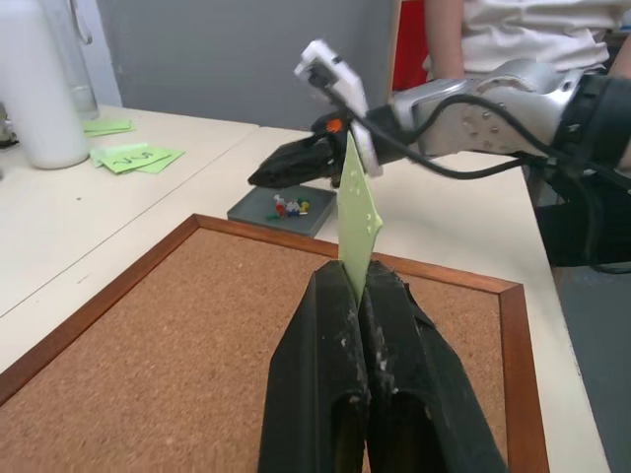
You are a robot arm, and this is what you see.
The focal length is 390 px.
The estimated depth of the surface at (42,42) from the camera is 45.3 centimeters.
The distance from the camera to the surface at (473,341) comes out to 25.8 centimeters.
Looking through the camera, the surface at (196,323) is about 26.8 centimeters away.
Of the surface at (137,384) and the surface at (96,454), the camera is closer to the surface at (96,454).
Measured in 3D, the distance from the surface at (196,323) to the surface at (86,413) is 8.2 centimeters.
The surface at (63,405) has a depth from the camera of 21.6 centimeters.
